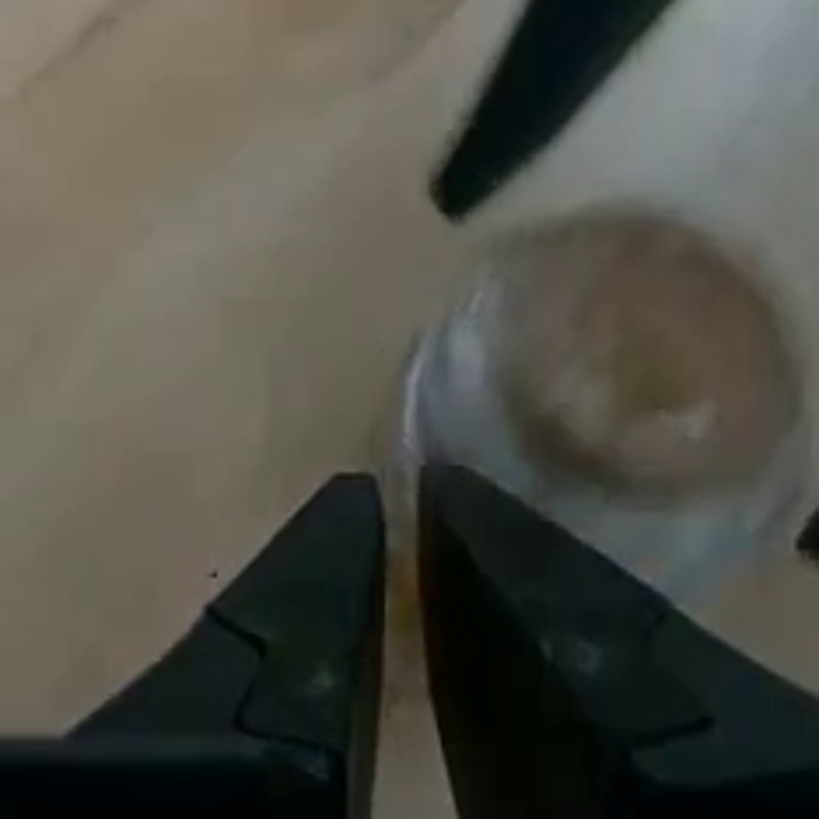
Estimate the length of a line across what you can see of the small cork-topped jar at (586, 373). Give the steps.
True span ≈ 3.5 cm
Edges: (446, 319), (802, 458)
Apparent span = √((802 - 446)² + (458 - 319)²) = 382 px
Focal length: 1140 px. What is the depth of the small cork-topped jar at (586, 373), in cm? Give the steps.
Distance from the camera = focal length × true span / apparent span = 1140 × 3.5 / 382 = 10.4 cm
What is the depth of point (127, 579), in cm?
15.0
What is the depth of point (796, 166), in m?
0.206
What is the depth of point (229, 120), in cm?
19.4
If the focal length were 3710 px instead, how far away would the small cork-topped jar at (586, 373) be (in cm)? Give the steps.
Distance from the camera = focal length × true span / apparent span = 3710 × 3.5 / 382 = 34.0 cm
